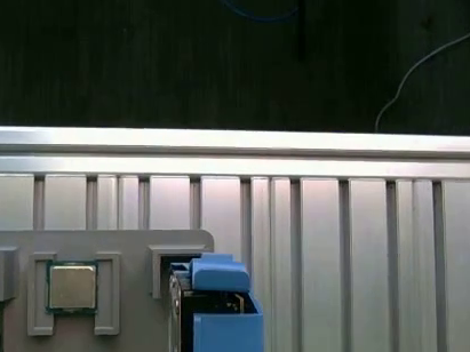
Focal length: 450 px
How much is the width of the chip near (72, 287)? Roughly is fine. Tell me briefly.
Something like 33 mm.
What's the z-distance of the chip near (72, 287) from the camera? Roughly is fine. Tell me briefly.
Depth: 319 mm.
